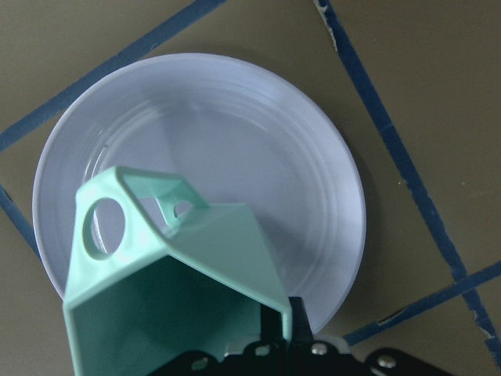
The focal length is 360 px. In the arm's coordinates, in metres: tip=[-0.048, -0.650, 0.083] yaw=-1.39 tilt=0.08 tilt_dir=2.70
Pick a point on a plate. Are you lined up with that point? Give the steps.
Plate: at (213, 119)
Spot straight below the gripper: (277, 253)
Offset right in the image ≈ -0.039 m
Offset up in the image ≈ 0.089 m
Image right, in the arm's axes = (cos(yaw), sin(yaw)) = (cos(-1.39), sin(-1.39)) = (0.180, -0.984)
Image up, in the arm's axes = (-sin(yaw), cos(yaw)) = (0.984, 0.180)
Move = offset right * image right + offset up * image up = -0.039 * (0.180, -0.984) + 0.089 * (0.984, 0.180) = (0.081, 0.054) m
Goal = tip + move = (-0.048, -0.650) + (0.081, 0.054) = (0.033, -0.596) m
Length of the move = sqrt(0.081^2 + 0.054^2) = 0.097 m
Lined up (within 0.02 m)? 0.097 >= 0.02, so no
